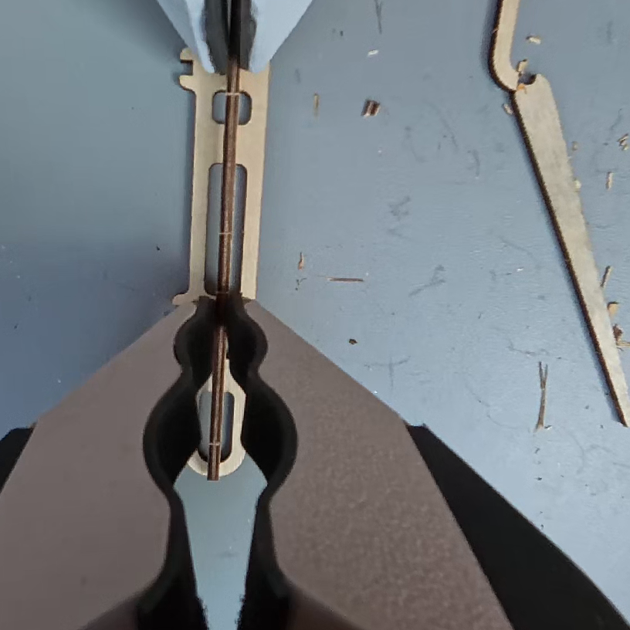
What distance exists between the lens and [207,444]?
161 millimetres

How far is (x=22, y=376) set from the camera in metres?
0.152

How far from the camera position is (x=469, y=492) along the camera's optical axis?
8.6 centimetres

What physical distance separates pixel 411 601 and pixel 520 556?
0.016 meters

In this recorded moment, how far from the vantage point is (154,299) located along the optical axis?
15.5 cm

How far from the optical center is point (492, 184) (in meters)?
0.167

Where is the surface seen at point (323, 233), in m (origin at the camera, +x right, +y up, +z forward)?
(0.001, 0.020, 0.161)

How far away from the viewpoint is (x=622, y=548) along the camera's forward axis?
0.631 ft

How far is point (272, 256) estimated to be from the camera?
0.525 feet

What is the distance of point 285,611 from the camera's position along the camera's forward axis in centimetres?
6.8

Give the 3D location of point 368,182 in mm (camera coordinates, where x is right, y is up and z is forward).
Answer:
(12, 32, 161)

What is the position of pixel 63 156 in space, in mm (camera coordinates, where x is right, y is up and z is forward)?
(-61, 38, 146)

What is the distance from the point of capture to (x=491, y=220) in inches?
6.64
